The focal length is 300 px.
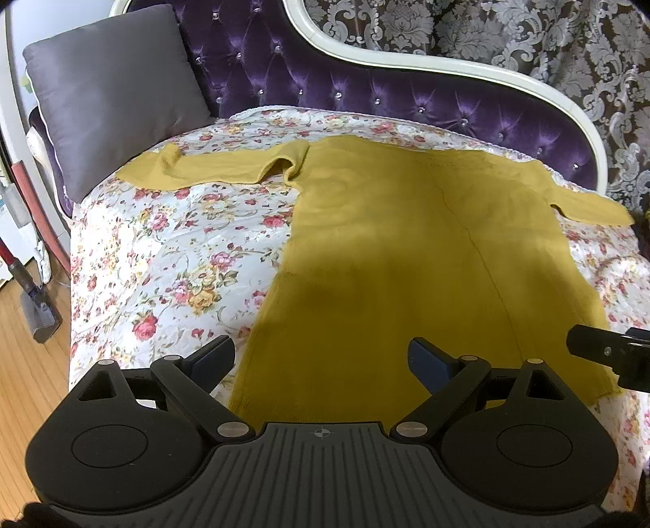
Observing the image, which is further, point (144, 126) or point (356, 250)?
point (144, 126)

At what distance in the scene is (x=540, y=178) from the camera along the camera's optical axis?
0.399 metres

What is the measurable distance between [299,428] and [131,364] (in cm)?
19.4

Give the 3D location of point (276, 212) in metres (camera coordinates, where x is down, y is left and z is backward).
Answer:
(-0.062, 0.046, -0.309)

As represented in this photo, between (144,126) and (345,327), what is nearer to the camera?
(345,327)

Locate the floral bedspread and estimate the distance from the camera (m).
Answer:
(171, 260), 0.254 m

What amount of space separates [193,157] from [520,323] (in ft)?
1.565

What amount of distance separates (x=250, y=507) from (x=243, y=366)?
0.142m

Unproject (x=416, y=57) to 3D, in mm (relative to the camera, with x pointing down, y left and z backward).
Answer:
(-445, -200, -487)

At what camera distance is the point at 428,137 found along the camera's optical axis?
504mm

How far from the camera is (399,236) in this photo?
0.918 ft

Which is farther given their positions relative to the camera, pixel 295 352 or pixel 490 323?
pixel 490 323

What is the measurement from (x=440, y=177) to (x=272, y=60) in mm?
464

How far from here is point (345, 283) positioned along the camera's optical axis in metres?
0.230

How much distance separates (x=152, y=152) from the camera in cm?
43.3

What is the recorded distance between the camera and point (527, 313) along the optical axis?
219 mm

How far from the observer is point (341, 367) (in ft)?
0.588

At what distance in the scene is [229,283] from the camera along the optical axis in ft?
0.769
